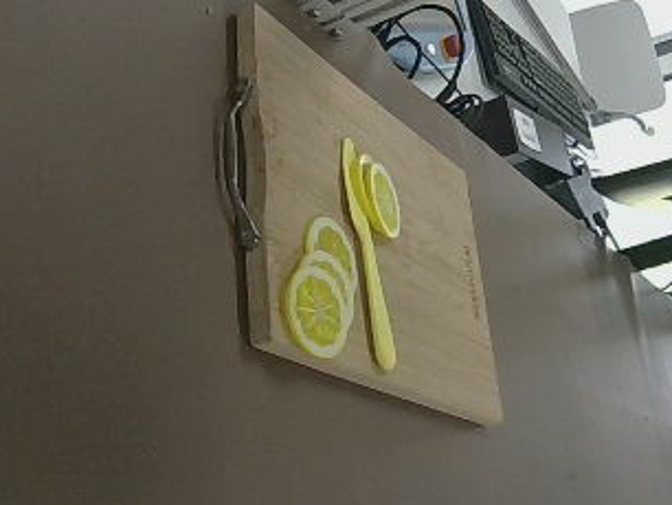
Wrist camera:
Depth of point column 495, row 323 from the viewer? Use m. It's roughly 0.945m from the lens.
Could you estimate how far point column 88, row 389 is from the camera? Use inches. 19.4in, roughly.
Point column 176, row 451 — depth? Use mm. It's about 531mm away.
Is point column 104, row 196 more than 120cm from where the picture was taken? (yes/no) No.
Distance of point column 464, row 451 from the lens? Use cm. 81.4cm, roughly.
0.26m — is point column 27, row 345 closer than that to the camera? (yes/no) No.
